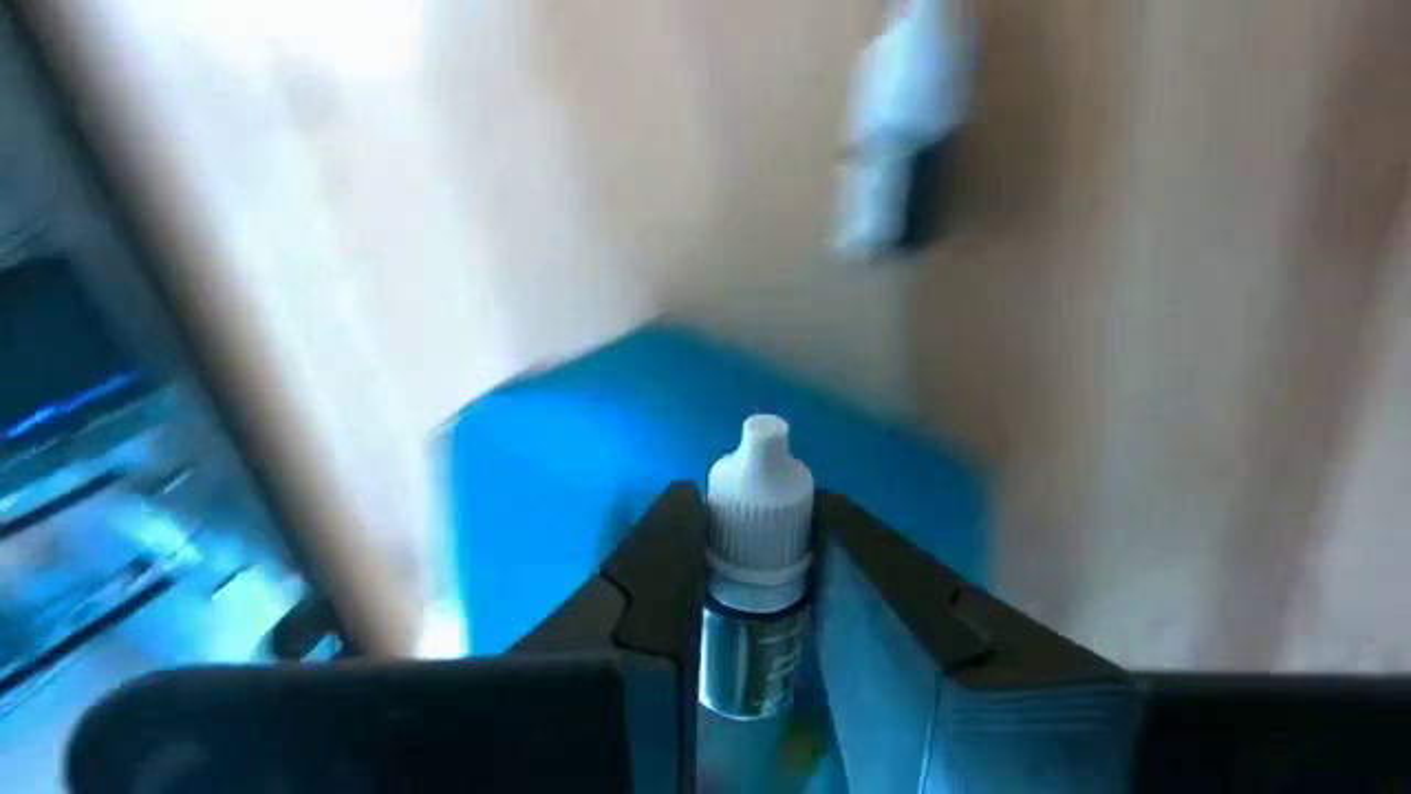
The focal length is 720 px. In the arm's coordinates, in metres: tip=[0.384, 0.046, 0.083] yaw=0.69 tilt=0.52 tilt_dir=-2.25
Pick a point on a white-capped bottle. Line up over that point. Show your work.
White-capped bottle: at (755, 578)
Where the gripper would land: (910, 362)
Error right in the image ~ 0.006 m (measured parallel to the ground, though from here the point appears left of the landing spot)
Error up in the image ~ 0.006 m (measured parallel to the ground, though from here the point appears below the landing spot)
Image right, in the arm's axes = (cos(yaw), sin(yaw)) = (cos(0.69), sin(0.69)) = (0.771, 0.637)
Image up, in the arm's axes = (-sin(yaw), cos(yaw)) = (-0.637, 0.771)
Move = error right * image right + error up * image up = 0.006 * (0.771, 0.637) + 0.006 * (-0.637, 0.771) = (0.001, 0.008) m
New position = tip + move = (0.384, 0.046) + (0.001, 0.008) = (0.385, 0.054) m
Length of the move = sqrt(0.001**2 + 0.008**2) = 0.008 m
Already lined up (within 0.02 m)? 0.008 < 0.02, so yes
